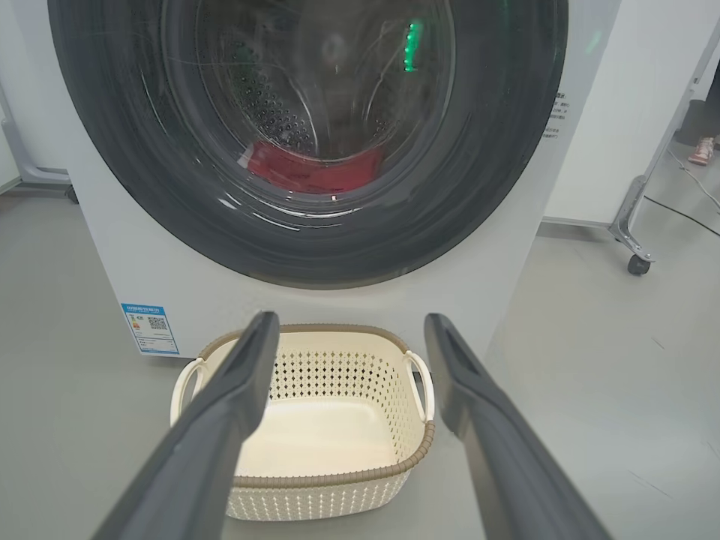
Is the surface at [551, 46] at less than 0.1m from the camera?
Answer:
No
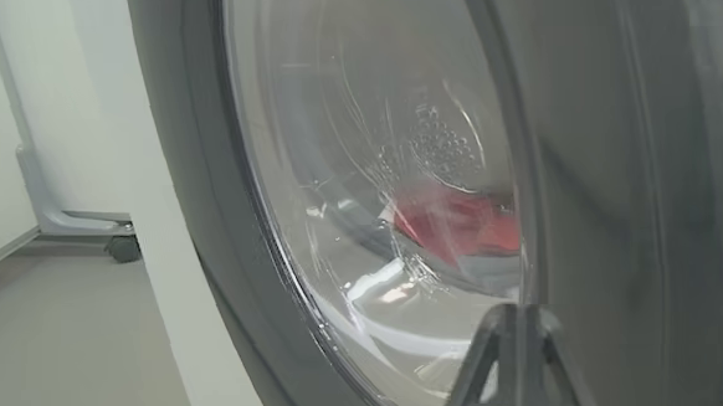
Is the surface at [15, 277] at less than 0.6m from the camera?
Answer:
No
